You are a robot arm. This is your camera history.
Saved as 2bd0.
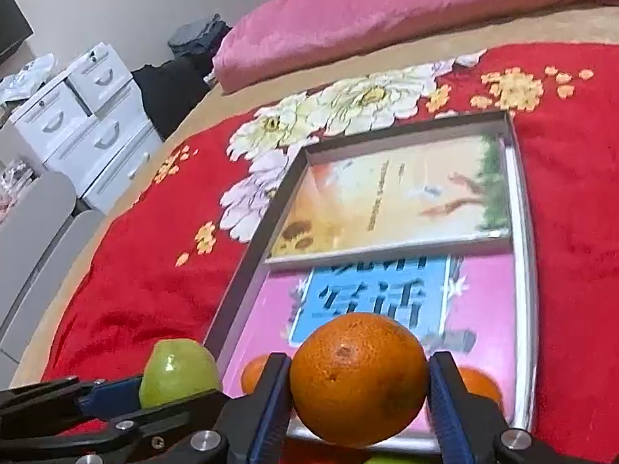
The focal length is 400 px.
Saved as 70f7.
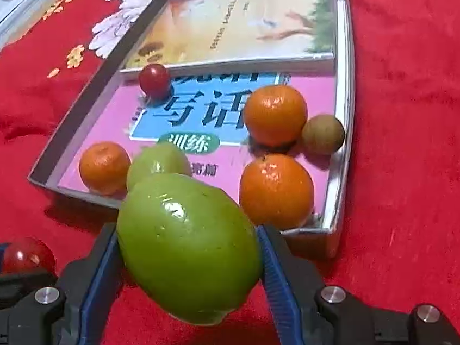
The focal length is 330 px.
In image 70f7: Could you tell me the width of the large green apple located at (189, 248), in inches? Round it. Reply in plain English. Approximately 2 inches.
